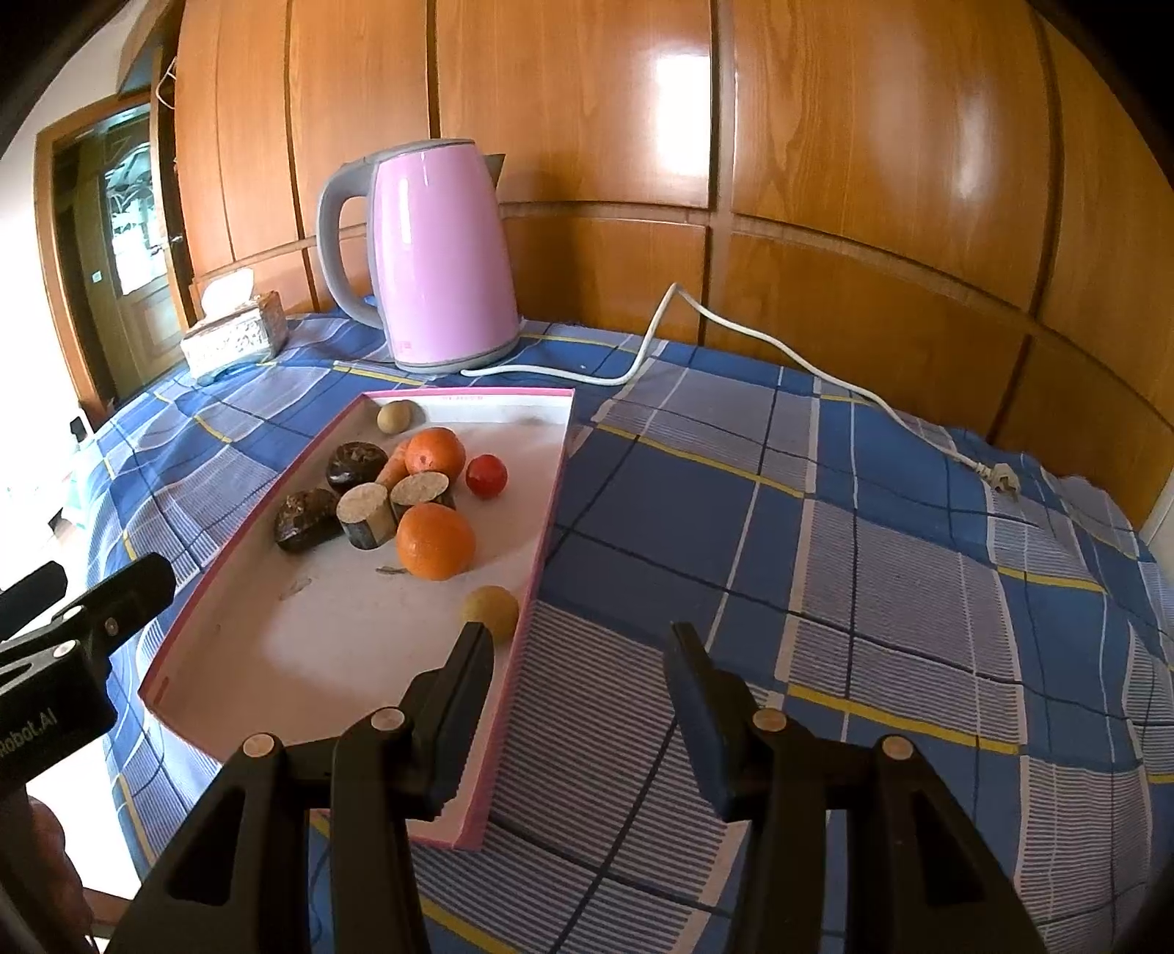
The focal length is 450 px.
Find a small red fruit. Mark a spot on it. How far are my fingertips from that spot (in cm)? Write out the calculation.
Where the fingertips would meet: pixel (581, 636), depth ~ 12.9 cm
Small red fruit: pixel (486, 475), depth ~ 26.3 cm
Ahead = object depth - fingertip depth = 26.3 - 12.9 = 13.4 cm
Right of the fingertips ~ -5.5 cm
Down from the fingertips ~ -5.8 cm
Distance = sqrt(ahead**2 + right**2 + down**2) = sqrt(13.4**2 + (-5.5)**2 + (-5.8)**2) = 15.6 cm
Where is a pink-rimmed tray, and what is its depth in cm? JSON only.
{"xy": [547, 514], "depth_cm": 22.0}
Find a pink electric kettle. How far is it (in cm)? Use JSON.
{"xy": [434, 257], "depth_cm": 35.3}
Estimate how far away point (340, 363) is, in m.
0.462
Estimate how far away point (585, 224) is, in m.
0.454
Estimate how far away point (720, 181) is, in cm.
36.5
